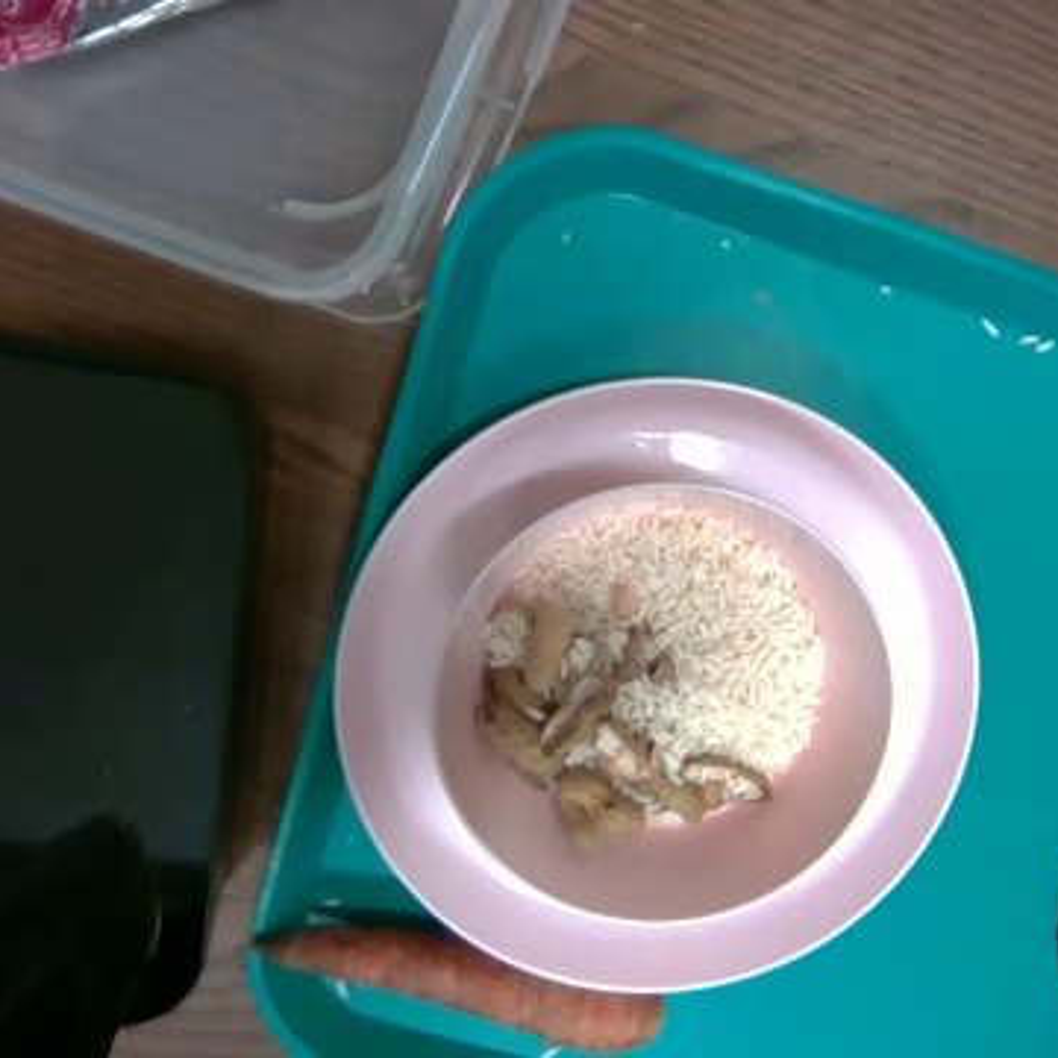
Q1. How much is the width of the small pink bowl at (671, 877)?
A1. roughly 127mm

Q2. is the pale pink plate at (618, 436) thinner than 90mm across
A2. No

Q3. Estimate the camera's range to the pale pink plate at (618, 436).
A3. 267mm from the camera.

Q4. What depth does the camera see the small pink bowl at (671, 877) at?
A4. Its depth is about 274mm.

